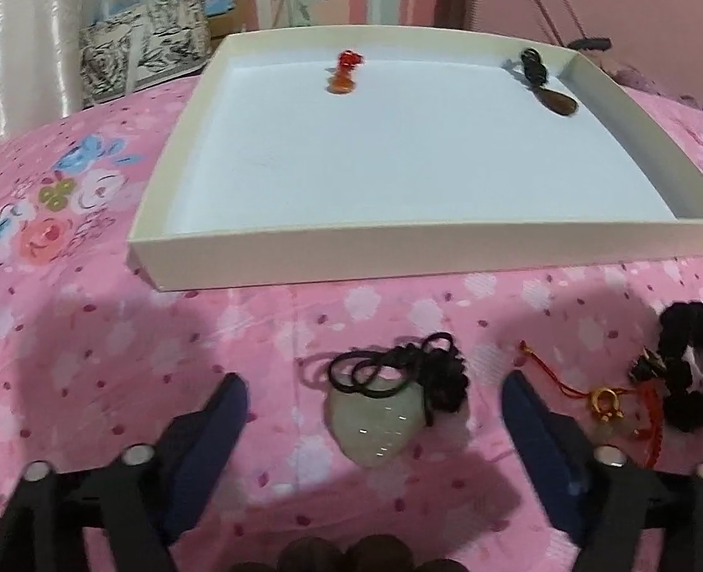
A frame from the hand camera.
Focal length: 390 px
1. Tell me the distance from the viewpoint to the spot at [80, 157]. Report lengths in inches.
~7.6 inches
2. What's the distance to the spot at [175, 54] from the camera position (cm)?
~50.0 centimetres
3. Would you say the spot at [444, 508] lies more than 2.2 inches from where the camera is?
Yes
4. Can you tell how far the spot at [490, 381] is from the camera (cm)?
~13.4 centimetres
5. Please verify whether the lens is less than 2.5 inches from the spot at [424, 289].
No
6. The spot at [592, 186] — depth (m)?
~0.206 metres
